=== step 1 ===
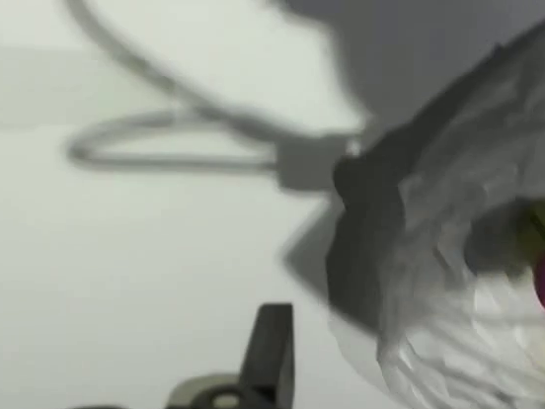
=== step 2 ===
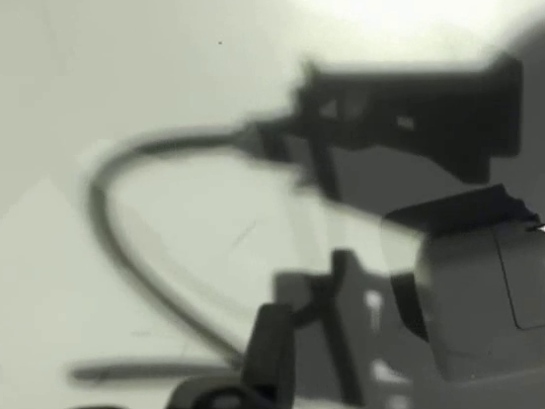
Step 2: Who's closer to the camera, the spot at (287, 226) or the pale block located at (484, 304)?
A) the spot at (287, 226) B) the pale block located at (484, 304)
B

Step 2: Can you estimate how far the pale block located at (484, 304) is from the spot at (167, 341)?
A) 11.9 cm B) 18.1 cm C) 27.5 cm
A

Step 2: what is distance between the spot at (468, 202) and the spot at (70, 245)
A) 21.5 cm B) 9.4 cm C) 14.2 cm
C

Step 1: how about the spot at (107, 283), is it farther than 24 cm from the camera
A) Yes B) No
A

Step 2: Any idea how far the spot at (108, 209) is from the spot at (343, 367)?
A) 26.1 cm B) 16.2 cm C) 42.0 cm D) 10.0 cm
D

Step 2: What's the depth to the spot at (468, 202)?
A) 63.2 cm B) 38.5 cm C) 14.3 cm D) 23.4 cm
D

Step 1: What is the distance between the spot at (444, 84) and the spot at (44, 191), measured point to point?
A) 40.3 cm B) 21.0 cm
B

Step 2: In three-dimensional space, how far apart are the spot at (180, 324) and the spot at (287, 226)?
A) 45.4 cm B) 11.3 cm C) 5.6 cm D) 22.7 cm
C

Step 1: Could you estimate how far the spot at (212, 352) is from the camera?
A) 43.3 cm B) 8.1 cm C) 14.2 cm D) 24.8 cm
A

